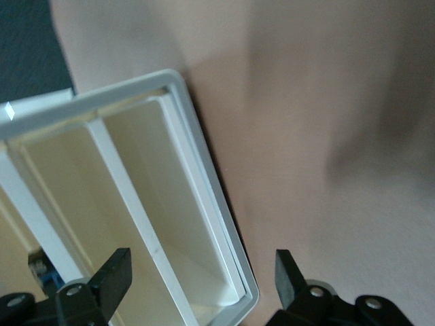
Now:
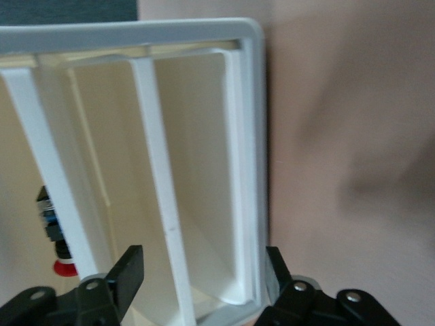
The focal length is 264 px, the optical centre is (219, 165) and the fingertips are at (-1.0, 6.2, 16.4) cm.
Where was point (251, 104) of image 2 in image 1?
[190, 131]
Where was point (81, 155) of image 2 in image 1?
[62, 212]
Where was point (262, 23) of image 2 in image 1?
[179, 70]
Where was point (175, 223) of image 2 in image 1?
[158, 246]
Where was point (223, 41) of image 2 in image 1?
[154, 90]
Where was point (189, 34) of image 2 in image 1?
[125, 92]
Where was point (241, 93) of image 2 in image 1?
[180, 125]
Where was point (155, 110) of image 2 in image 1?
[115, 156]
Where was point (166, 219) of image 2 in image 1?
[148, 244]
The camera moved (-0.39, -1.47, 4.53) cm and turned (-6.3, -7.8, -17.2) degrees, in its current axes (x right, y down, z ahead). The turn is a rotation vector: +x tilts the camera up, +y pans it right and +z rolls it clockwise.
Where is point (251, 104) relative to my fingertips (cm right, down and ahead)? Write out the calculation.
In image 1: (190, 131)
Lens distortion: small
Corrected for the turn = (190, 131) rotated by (6.3, 7.8, 17.2) degrees = (241, 100)
Disparity in x = 241 - 251 = -10 px
Pixels from centre = 241 - 219 = 22 px
Depth = (focal length * move right - pixels from centre * move ahead) / disparity = (264 * (-0.39) - 22 * 4.53) / (-10) = (-102.96 - 99.66) / (-10) = -202.62 / (-10) = 20.3 cm
Right of the camera = (x - centre x) * depth / focal length = (251 - 219) * 20.3 / 264 = 2.5 cm
Down from the camera = (y - centre y) * depth / focal length = (104 - 165) * 20.3 / 264 = -4.7 cm
Offset = (right, down, depth) - fingertips = (2.5, -4.7, 20.3) - (-1.0, 6.2, 16.4) = (3.5, -10.9, 3.9) cm
Would the fingertips close on that exact spot? no
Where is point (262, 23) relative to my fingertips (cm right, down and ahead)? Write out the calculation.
In image 1: (179, 70)
Lens distortion: small, but there's too little parallax to triangulate reliably
Estimated depth: about 20.1 cm
Right of the camera: about 3.3 cm
Down from the camera: about -11.0 cm
Offset = (right, down, depth) - fingertips = (3.3, -11.0, 20.1) - (-1.0, 6.2, 16.4) = (4.3, -17.2, 3.7) cm
Would the fingertips close on that exact spot? no
